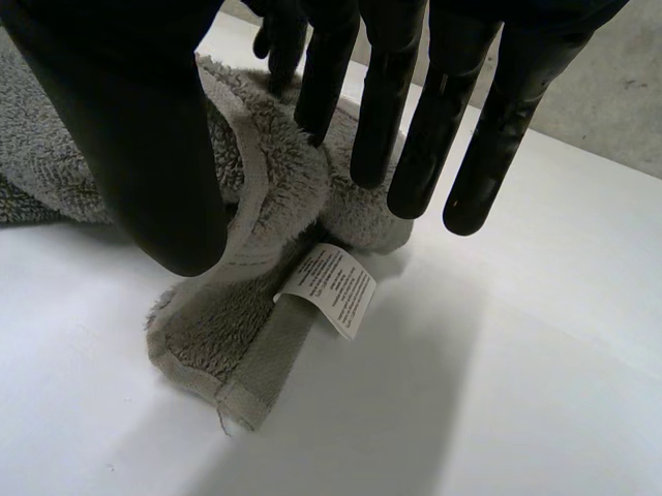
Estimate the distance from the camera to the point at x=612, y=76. 59.4 cm
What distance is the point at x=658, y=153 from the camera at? 60.4 cm
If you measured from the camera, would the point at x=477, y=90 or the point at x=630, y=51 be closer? the point at x=630, y=51
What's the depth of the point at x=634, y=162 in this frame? 62.3 cm
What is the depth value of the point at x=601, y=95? 60.9 cm
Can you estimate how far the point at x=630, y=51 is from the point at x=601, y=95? 6.3 cm
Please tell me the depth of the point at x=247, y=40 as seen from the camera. 69.5 cm
